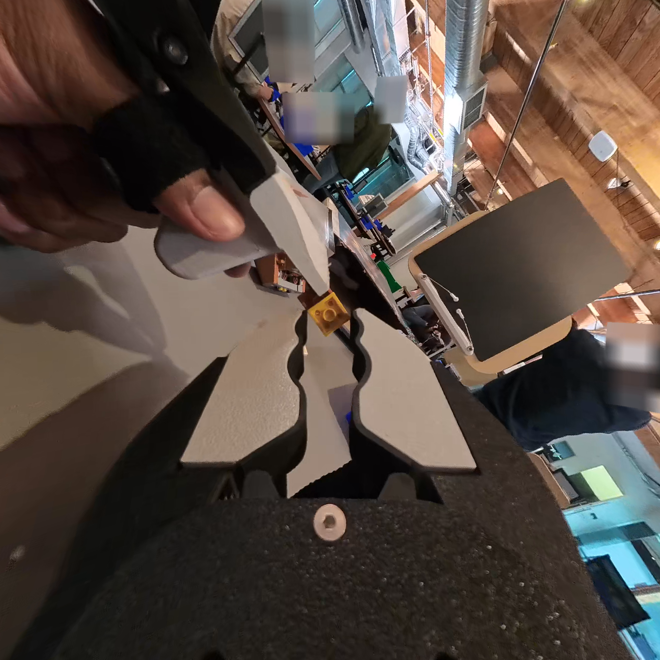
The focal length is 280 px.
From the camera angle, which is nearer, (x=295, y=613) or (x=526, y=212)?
(x=295, y=613)

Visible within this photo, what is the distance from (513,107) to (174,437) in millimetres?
5582

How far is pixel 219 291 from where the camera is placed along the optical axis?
0.248 meters

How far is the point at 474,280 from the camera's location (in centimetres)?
63.7

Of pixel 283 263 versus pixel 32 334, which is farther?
pixel 283 263

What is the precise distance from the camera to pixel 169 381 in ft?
0.536

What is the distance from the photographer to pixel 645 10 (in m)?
2.178

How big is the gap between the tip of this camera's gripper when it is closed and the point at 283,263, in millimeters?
177

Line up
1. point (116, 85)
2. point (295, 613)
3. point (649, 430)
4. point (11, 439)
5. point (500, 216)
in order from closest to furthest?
point (295, 613)
point (116, 85)
point (11, 439)
point (500, 216)
point (649, 430)

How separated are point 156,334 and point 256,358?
11.5cm

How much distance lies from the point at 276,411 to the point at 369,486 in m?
0.052

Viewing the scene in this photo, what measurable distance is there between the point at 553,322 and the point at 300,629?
2.465 ft

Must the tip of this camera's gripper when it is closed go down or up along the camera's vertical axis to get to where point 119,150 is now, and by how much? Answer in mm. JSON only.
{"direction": "up", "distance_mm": 43}

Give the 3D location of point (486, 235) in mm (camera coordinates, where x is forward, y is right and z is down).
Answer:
(645, 364, -220)

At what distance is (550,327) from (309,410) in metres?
0.609

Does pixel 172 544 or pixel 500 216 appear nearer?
pixel 172 544

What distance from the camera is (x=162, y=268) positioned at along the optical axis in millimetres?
206

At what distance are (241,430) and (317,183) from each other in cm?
359.7

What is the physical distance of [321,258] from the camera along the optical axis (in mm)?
127

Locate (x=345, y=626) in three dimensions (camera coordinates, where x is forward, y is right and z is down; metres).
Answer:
(0.039, 0.002, 0.042)

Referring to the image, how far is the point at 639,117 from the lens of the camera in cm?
253.0

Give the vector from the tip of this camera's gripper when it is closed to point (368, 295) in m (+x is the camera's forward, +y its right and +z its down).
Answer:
(0.504, 0.091, -0.071)

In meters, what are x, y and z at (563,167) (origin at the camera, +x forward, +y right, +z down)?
(3.715, 3.139, -2.184)

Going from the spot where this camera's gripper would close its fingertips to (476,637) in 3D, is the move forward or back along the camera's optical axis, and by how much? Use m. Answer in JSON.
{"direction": "back", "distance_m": 0.106}

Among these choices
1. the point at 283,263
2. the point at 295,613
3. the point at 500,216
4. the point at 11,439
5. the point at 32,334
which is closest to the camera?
the point at 295,613

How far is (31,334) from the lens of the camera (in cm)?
12.2

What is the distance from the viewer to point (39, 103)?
7.9 centimetres
